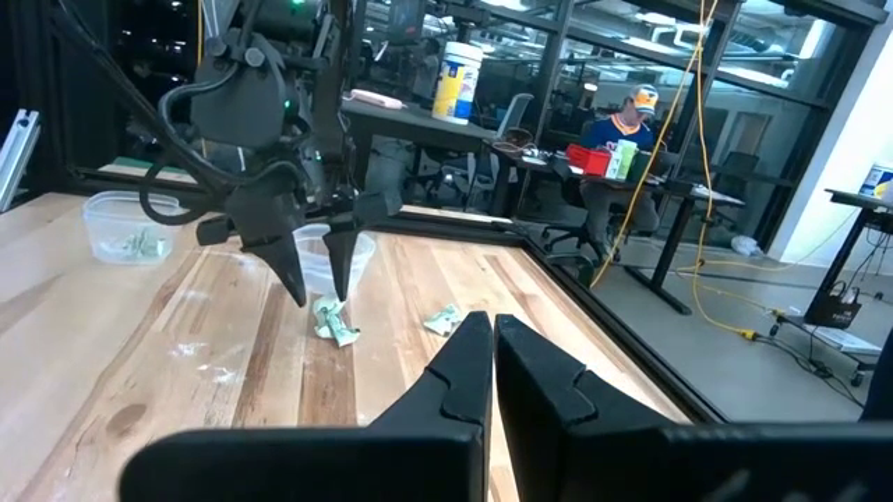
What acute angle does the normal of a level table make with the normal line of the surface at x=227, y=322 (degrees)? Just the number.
0

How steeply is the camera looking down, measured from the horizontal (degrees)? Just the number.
21

